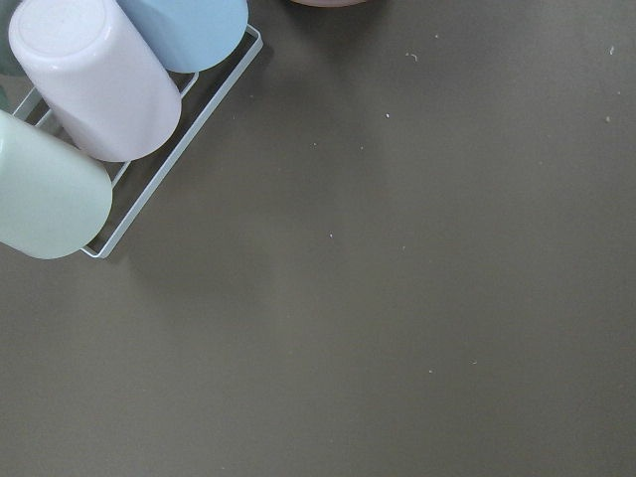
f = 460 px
Relative to the camera, pixel x=362, y=427 sits at a depth of 37 centimetres.
Measured from the camera, pixel x=371, y=239 is 38 centimetres away.
The camera sees pixel x=123, y=79 at a depth of 25 centimetres.
Of pixel x=258, y=308 and pixel x=154, y=104, the more remote from the camera is pixel x=258, y=308.
From the viewpoint of this photo, pixel x=279, y=454 is 37 centimetres away.
From the lens, pixel x=342, y=283 is about 38 centimetres away.
